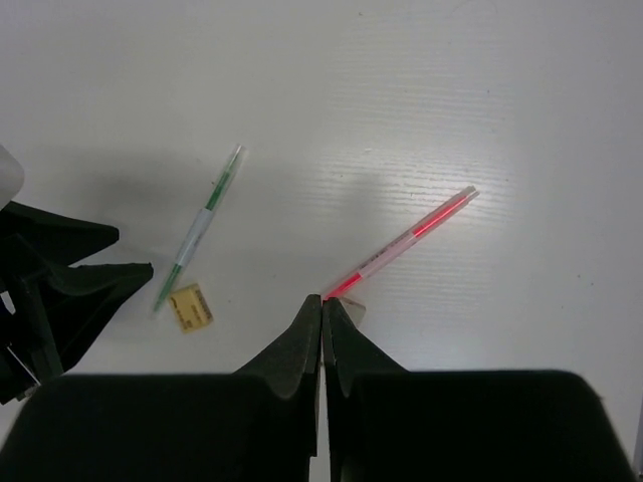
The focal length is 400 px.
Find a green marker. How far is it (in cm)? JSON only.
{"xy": [204, 218], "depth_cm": 29.4}
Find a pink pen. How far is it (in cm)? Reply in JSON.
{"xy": [460, 200], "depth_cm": 27.7}
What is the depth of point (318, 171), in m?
0.286
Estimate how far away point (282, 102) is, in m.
0.283
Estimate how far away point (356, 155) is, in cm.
28.3
